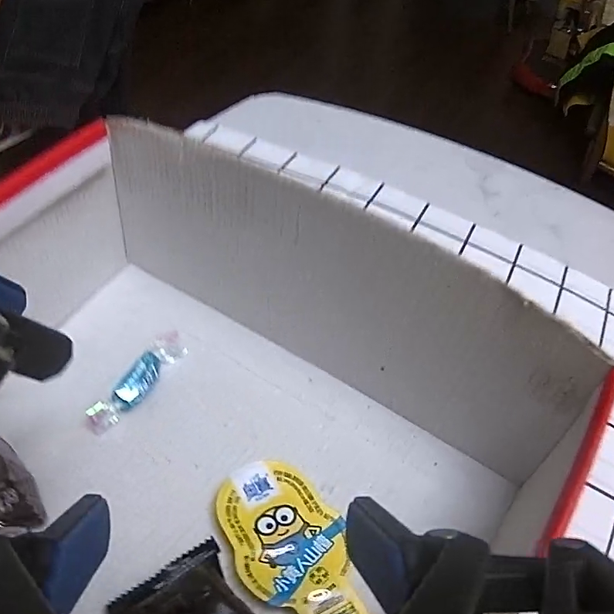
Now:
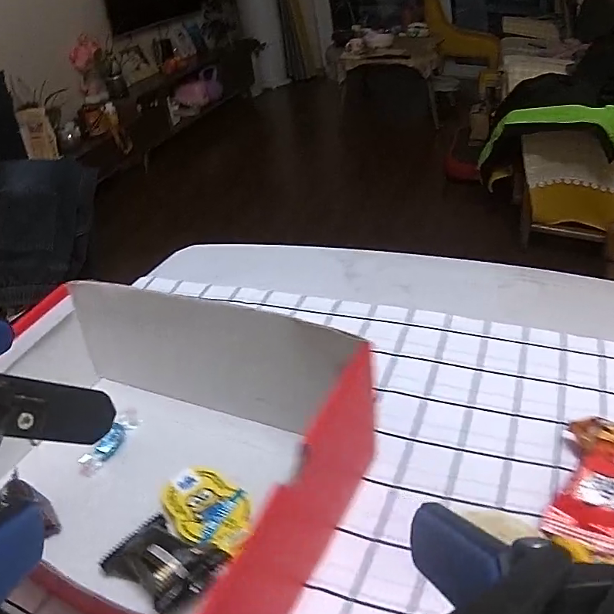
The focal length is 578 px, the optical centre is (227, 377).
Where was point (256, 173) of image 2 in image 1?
[309, 28]
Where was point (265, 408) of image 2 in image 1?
[389, 383]
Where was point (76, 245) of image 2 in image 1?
[105, 66]
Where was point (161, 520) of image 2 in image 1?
[213, 550]
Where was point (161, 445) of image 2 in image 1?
[215, 402]
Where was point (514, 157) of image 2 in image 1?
[601, 88]
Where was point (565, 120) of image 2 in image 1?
out of view
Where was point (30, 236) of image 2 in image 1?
[53, 48]
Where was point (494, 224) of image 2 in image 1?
[557, 148]
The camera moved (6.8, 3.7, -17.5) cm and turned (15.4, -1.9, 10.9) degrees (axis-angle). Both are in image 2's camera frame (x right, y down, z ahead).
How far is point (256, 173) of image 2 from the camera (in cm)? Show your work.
Same point in image 1: (309, 28)
Lens distortion: too large to triangulate
Depth ≈ 280.8 cm
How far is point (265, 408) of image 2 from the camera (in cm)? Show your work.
Same point in image 1: (389, 383)
Lens distortion: small
Without the rotation = (389, 383) rotated by (-15.4, 1.9, -10.9) degrees = (429, 508)
Parallax in x = 429 − 265 = 164 px
Pixels from centre = 429 − 227 = 202 px
Depth = (focal length × move right − pixels from centre × move ahead) ÷ parallax = (578 × 6.8 − 202 × (-17.5)) ÷ 164 = (3930.4 − (-3535)) ÷ 164 = 7465.4 ÷ 164 = 45.5 cm
